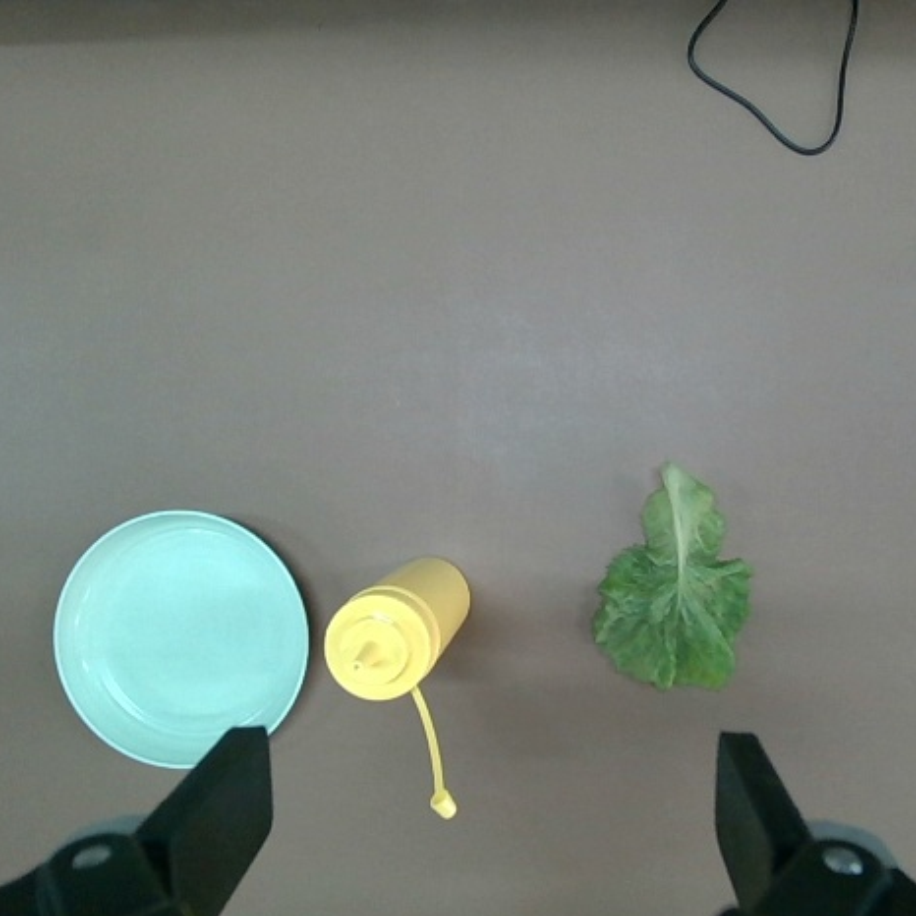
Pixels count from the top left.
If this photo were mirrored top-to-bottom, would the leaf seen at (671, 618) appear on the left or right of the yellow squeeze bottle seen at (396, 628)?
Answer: right
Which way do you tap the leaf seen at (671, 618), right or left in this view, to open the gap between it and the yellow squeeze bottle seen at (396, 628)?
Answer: right
